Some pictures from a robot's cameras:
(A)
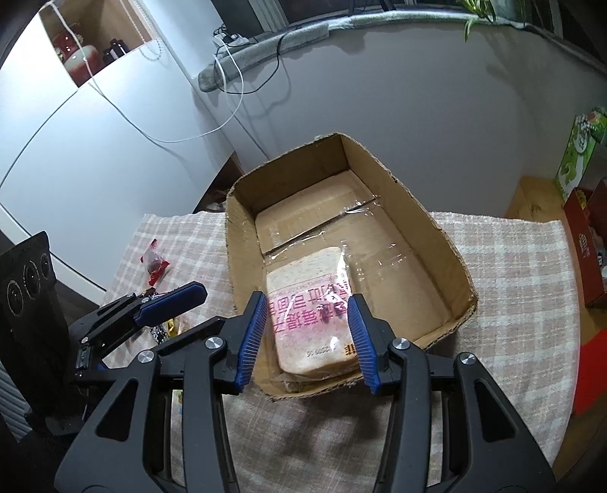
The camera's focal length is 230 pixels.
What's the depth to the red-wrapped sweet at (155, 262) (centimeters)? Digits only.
32.7

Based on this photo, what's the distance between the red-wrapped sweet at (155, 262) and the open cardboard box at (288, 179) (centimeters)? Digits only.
25.3

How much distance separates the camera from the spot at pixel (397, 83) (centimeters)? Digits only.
41.6

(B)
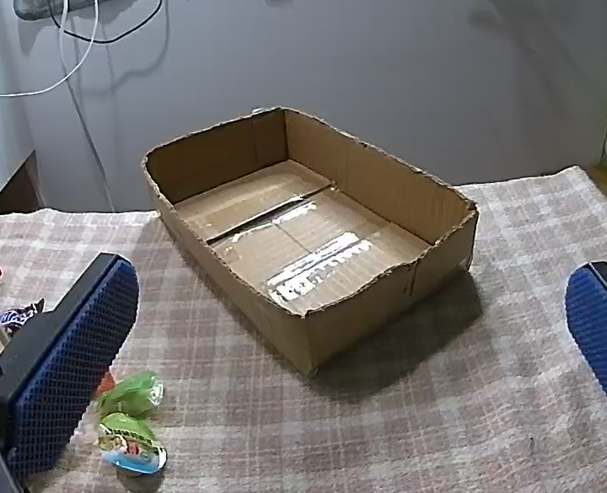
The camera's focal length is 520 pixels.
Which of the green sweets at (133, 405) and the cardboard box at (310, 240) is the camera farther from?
cardboard box

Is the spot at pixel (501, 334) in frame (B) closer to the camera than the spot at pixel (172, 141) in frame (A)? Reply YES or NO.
YES

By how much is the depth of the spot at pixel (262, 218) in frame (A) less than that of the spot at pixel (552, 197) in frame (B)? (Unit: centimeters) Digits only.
13.7

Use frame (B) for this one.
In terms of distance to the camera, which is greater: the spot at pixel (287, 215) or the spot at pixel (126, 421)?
spot at pixel (287, 215)

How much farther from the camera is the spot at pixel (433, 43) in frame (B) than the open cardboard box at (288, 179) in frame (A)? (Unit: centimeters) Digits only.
45.5

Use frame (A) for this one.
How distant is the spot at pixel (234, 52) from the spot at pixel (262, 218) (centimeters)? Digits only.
51.6

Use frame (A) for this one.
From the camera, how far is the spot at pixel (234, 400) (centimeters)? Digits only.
19.1

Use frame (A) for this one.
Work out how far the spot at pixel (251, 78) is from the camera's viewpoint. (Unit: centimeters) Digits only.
51.0

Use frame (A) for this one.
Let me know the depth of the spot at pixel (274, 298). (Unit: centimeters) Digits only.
19.1

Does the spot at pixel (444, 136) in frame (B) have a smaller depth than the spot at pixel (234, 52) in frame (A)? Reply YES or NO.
NO

